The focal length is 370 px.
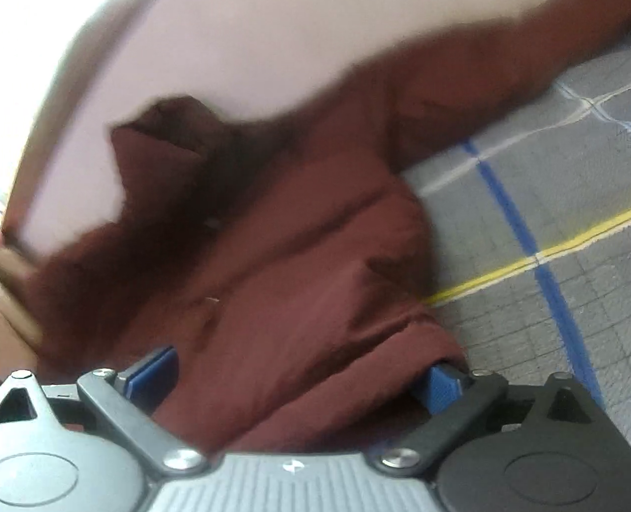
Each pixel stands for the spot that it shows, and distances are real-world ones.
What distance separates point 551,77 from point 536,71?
0.01 metres

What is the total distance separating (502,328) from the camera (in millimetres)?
159

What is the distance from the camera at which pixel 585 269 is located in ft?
0.46

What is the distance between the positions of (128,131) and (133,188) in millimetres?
72

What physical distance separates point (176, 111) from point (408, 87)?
29.2cm

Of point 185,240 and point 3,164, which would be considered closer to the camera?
point 185,240

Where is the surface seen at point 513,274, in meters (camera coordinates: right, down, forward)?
(0.103, 0.009, 0.173)

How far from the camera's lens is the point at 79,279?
0.41 m

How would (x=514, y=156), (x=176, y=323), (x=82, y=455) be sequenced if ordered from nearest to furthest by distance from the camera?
(x=82, y=455) < (x=514, y=156) < (x=176, y=323)

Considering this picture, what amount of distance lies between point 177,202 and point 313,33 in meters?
0.27

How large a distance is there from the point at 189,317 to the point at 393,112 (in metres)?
0.27

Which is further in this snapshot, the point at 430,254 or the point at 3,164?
the point at 3,164

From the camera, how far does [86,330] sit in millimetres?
452

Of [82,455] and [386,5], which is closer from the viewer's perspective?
[82,455]

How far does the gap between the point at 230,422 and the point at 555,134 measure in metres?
0.28

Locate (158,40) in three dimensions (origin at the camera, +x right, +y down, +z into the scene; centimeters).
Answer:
(-20.8, -29.7, 41.2)

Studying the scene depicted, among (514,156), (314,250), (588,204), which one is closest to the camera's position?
(588,204)

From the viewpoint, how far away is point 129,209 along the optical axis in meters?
0.41

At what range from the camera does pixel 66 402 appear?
0.239ft

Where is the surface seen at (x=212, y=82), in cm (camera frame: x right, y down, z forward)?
(-13.6, -23.7, 45.0)

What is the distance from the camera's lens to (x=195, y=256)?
0.47 metres

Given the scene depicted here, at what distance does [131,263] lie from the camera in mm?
441

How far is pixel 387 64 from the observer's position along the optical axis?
364 millimetres
